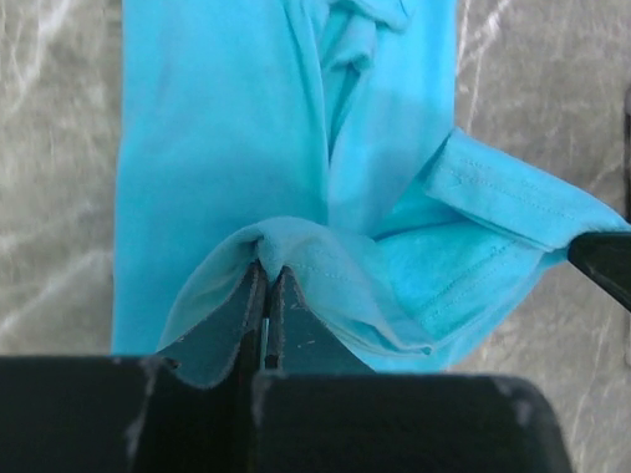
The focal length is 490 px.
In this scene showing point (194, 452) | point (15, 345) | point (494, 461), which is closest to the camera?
point (494, 461)

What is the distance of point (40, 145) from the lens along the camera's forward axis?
202 mm

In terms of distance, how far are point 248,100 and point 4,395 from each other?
0.748ft

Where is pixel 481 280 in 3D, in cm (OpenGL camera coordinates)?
(6.9, -1.8, -20.6)

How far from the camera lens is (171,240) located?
22.9cm

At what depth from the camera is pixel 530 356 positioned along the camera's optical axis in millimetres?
401

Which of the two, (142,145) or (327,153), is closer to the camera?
(142,145)

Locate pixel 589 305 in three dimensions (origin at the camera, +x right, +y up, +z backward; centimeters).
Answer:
(24.2, -6.1, -44.0)

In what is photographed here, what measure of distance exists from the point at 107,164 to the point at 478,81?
0.254m

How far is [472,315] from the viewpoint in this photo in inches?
8.07

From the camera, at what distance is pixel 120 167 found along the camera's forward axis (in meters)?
0.218

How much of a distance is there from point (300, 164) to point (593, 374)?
0.363 m

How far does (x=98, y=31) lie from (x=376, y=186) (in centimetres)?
16.6

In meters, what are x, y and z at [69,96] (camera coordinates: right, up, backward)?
(-0.108, 0.061, -0.206)

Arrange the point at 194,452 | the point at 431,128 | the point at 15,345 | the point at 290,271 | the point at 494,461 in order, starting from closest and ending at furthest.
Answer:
the point at 494,461 → the point at 194,452 → the point at 290,271 → the point at 15,345 → the point at 431,128

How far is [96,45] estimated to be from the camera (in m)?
0.209

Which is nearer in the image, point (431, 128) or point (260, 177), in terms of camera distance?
point (260, 177)

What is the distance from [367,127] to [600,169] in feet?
0.862

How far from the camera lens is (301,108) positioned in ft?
0.833

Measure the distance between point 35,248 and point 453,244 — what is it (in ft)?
0.596

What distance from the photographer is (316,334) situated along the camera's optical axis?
9.2 cm

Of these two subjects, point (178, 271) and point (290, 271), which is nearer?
point (290, 271)

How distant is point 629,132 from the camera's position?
0.450 meters
